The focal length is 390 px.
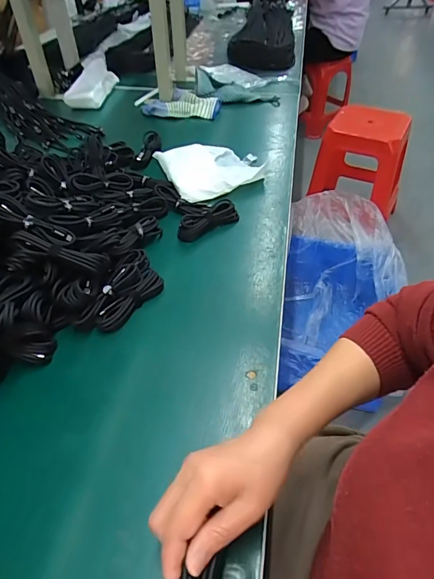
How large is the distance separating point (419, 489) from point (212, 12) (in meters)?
1.685

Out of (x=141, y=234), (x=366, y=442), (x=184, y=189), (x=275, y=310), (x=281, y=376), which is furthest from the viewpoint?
(x=281, y=376)

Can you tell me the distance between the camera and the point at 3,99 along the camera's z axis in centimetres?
93.0

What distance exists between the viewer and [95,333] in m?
0.495

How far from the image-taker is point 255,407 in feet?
1.383

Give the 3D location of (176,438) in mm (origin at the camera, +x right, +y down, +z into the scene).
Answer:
(-42, 153, 404)

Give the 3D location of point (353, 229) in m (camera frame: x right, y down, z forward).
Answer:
(0.542, -0.236, 1.553)

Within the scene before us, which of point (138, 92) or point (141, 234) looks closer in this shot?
point (141, 234)

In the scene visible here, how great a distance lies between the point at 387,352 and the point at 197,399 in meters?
0.203

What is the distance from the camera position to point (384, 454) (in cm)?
23.6

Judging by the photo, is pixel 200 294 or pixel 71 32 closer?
pixel 200 294

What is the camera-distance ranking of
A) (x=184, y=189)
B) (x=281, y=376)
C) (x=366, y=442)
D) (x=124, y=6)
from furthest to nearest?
1. (x=124, y=6)
2. (x=281, y=376)
3. (x=184, y=189)
4. (x=366, y=442)

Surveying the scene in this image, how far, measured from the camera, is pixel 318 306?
4.960 ft

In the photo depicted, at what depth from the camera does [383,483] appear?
0.740 ft

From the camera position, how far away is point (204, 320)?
519mm

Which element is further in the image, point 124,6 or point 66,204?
point 124,6

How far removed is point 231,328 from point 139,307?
0.424 ft

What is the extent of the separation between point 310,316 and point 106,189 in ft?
3.364

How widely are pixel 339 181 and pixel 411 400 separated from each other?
81.99 inches

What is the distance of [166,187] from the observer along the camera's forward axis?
2.284 ft

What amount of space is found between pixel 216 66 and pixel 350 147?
0.866 m

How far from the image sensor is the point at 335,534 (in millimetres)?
240

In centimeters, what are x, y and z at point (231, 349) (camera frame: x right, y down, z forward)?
(1.8, 7.4, 47.5)
